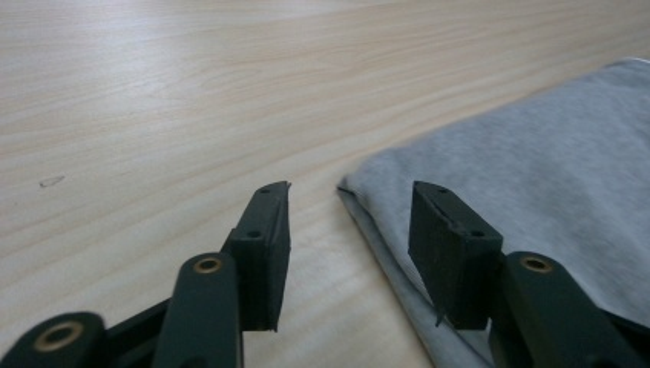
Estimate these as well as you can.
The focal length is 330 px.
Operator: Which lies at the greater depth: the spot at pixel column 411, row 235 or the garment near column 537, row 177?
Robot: the garment near column 537, row 177
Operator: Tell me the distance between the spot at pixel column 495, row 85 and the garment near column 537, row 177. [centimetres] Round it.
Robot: 8 centimetres
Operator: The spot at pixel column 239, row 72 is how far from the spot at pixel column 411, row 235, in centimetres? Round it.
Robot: 15 centimetres
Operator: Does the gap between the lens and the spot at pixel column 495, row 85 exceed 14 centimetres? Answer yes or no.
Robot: yes
